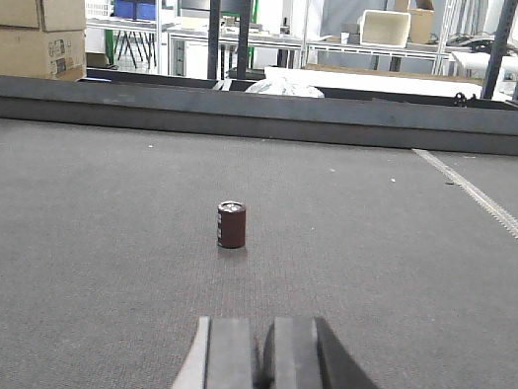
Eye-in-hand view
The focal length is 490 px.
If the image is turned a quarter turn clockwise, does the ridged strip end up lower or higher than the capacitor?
Lower

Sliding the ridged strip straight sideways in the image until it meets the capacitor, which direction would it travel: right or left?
Left

